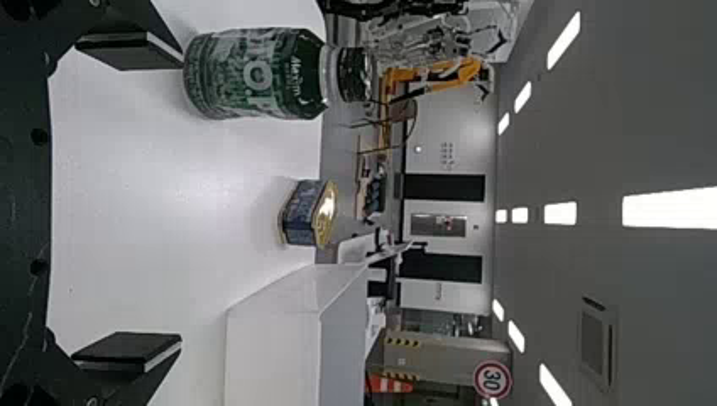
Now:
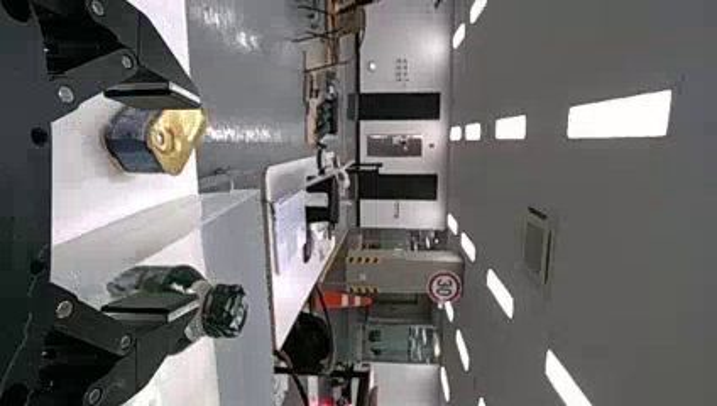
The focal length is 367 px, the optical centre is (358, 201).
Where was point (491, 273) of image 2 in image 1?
[543, 368]
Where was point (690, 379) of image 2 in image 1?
out of view
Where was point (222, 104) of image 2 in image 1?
hidden
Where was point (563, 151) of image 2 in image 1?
[622, 240]
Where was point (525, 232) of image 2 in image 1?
[580, 324]
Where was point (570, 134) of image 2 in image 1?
[626, 222]
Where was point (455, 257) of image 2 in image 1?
[502, 347]
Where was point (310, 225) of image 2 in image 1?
[367, 300]
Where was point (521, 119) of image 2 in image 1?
[572, 205]
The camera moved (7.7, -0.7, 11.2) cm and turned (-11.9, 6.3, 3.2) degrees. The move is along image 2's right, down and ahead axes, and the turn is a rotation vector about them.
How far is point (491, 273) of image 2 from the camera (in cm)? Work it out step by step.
Same point in image 1: (543, 368)
Lens distortion: small
Without the rotation = (543, 368) rotated by (11.9, -6.3, -3.2) degrees = (491, 269)
Parallax in y = 269 − 273 = -4 px, too small to triangulate
Depth by eye ≈ 602.0 cm
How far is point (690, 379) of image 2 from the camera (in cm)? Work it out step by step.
Same point in image 1: out of view, so can't triangulate
Depth by eye ≈ 201.0 cm
